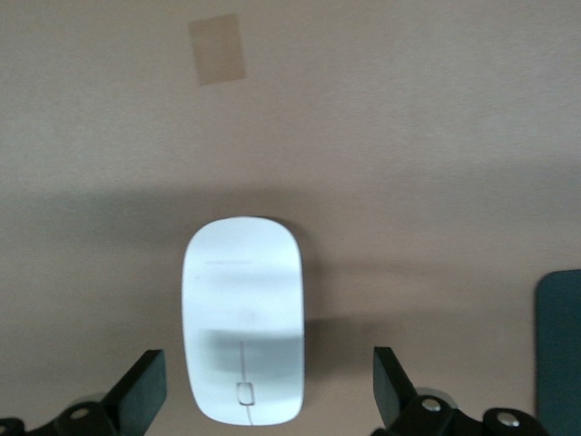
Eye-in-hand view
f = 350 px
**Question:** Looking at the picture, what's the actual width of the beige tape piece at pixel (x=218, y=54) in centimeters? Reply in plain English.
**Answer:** Edge to edge, the beige tape piece at pixel (x=218, y=54) spans 2.2 cm.

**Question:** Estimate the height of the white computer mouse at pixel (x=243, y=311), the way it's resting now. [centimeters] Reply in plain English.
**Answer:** As it sits, the white computer mouse at pixel (x=243, y=311) is 1.8 cm tall.

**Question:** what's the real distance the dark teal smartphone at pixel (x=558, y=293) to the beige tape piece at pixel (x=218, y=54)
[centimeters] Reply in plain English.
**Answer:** The direct distance between the dark teal smartphone at pixel (x=558, y=293) and the beige tape piece at pixel (x=218, y=54) works out to 20.6 cm.

